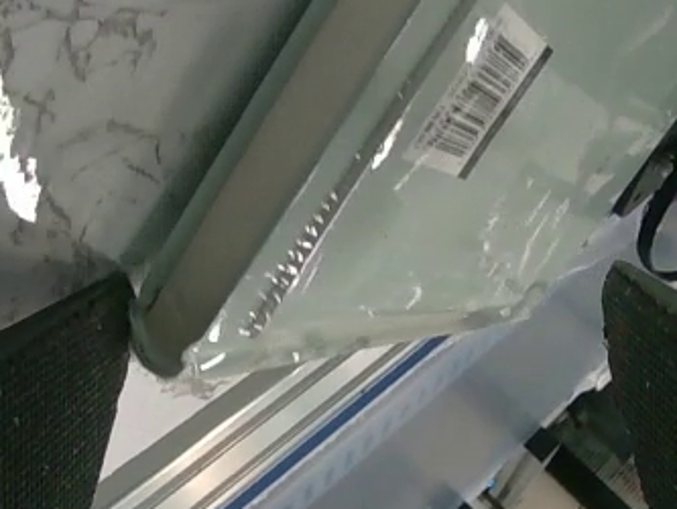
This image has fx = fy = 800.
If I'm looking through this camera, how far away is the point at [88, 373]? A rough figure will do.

I'd estimate 5 in.

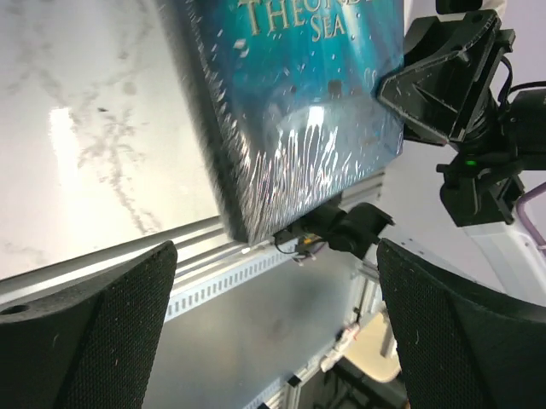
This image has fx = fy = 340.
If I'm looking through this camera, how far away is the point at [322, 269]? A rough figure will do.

I'd estimate 30 in.

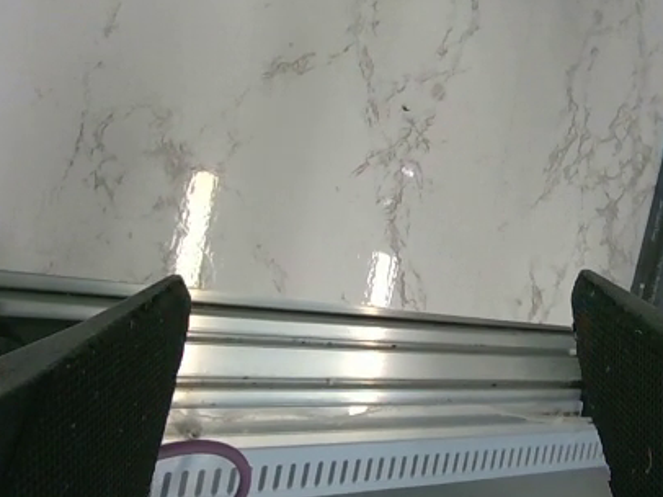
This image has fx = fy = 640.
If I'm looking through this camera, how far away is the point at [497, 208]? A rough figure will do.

I'd estimate 21 in.

